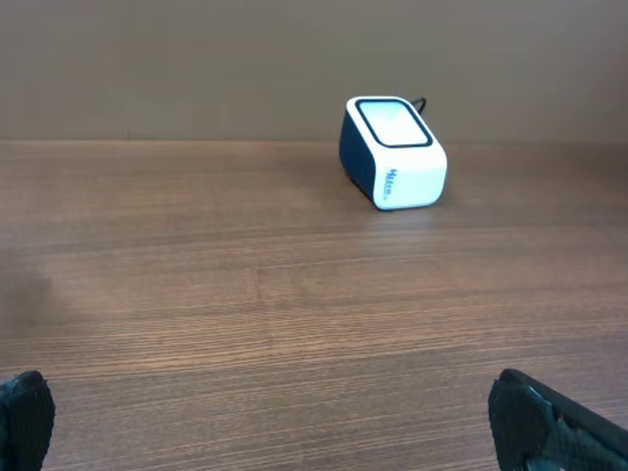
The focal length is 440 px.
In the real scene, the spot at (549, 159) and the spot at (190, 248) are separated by 55.5 cm, point to point.
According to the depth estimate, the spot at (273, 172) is 52.9 cm from the camera.
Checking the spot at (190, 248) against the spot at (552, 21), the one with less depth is the spot at (190, 248).
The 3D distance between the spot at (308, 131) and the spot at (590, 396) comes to 44.4 cm.
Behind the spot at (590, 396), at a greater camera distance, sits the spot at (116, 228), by 8.2 cm.
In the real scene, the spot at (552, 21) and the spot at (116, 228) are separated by 61.8 cm, point to point.
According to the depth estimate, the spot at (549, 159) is 68.0 cm from the camera.
